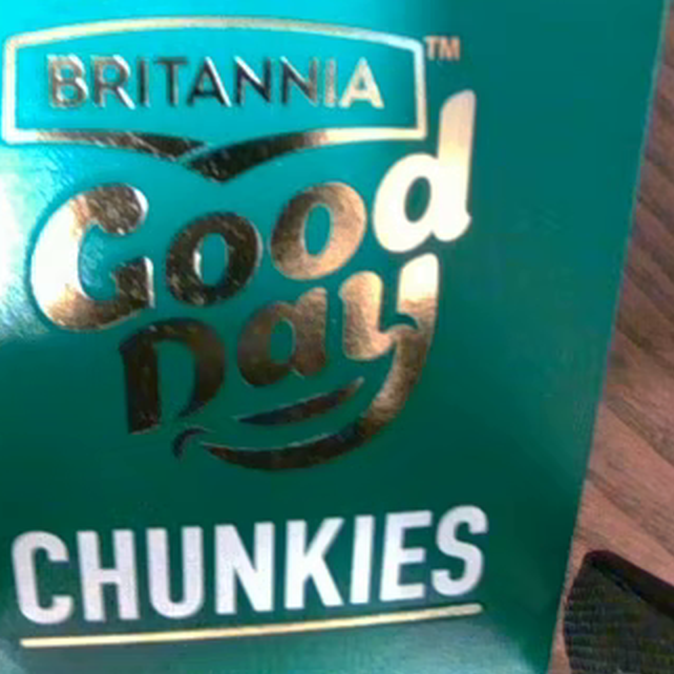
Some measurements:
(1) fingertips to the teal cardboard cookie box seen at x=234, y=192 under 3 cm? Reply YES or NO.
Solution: NO
